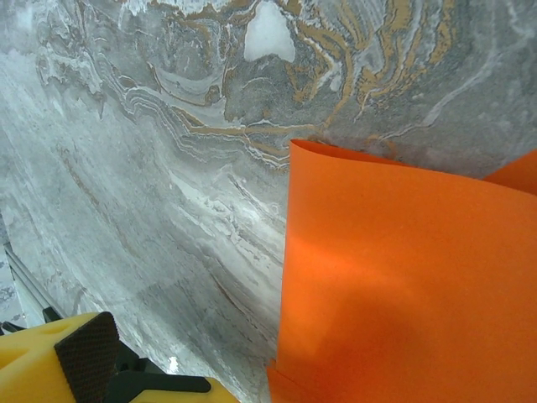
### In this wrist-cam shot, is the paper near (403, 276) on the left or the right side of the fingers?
right

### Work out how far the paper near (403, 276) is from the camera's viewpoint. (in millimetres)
90mm

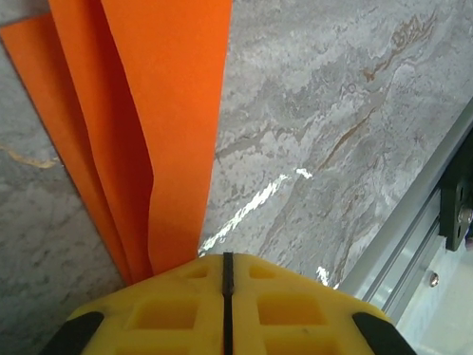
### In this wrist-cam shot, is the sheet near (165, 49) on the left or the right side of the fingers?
left

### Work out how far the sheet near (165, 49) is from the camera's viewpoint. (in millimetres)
71mm

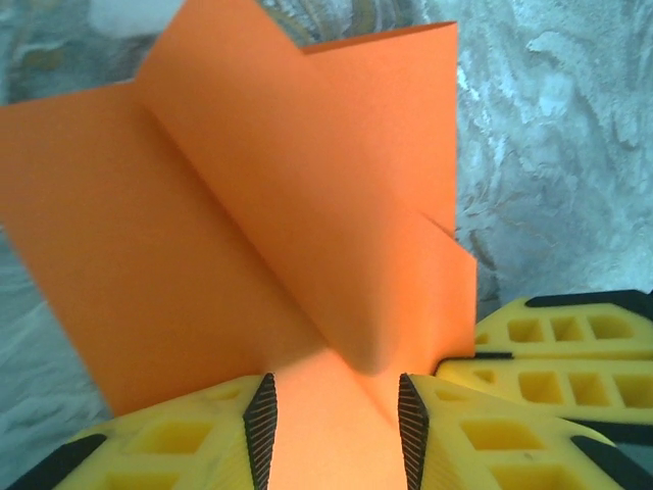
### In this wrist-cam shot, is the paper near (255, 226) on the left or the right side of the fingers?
left

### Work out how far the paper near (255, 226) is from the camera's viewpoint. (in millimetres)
78mm

